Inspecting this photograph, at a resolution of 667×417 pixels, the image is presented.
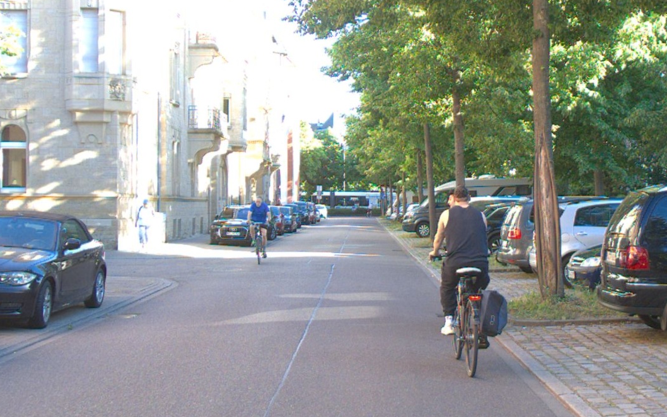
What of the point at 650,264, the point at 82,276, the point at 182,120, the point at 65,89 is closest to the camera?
the point at 650,264

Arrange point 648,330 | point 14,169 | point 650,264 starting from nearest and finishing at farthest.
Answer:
point 650,264, point 648,330, point 14,169

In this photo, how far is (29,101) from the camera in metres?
33.2

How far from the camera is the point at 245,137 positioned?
55.7 meters

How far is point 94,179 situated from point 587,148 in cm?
1643

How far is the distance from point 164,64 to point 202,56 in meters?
5.10

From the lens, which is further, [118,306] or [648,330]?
[118,306]

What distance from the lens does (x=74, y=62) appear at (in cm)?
3273

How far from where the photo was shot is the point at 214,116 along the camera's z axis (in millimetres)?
53406

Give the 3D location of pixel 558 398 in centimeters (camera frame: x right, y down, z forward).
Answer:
(186, 149, 833)

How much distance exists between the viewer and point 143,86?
36319mm

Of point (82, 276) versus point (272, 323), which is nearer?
point (272, 323)

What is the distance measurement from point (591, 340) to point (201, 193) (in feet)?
125

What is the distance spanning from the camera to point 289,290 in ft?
61.3

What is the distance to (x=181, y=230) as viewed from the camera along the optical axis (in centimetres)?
4267

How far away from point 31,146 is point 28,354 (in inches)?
913

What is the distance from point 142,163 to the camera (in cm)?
3702

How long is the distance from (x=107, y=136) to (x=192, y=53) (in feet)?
40.1

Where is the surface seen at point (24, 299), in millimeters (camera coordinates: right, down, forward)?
(-3880, 1091, 13006)

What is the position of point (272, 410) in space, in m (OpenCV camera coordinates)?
(-0.46, 1.45, 7.71)

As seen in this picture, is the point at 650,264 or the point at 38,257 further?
the point at 38,257

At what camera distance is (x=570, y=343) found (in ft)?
37.7

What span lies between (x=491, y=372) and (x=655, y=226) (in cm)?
303
